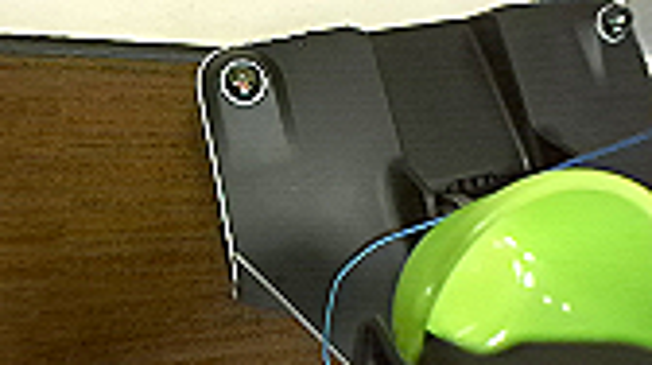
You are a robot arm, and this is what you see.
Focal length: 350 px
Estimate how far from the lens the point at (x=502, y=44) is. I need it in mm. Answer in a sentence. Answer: The point at (x=502, y=44) is at a depth of 504 mm.
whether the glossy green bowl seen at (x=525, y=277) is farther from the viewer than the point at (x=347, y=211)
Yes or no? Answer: No
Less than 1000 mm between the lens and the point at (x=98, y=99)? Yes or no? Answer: Yes
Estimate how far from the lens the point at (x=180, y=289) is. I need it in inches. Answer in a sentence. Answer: Measured from the camera, the point at (x=180, y=289) is 25.9 in away.
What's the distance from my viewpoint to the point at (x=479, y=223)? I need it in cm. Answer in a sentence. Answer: The point at (x=479, y=223) is at a depth of 12.8 cm.
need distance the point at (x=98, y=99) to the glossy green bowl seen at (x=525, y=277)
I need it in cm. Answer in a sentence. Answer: In the real scene, the point at (x=98, y=99) and the glossy green bowl seen at (x=525, y=277) are separated by 71.3 cm, point to point.
